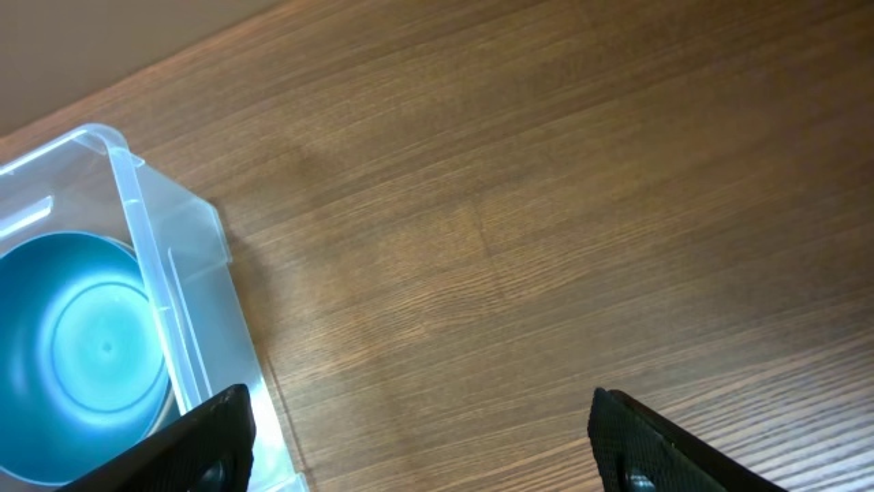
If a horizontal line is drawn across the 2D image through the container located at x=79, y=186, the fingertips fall below it.
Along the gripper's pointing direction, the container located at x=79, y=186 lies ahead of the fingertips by 10.6 inches.
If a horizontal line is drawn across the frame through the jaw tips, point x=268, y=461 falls below it.
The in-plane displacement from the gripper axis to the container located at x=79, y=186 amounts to 11.3 inches left and 1.3 inches down.
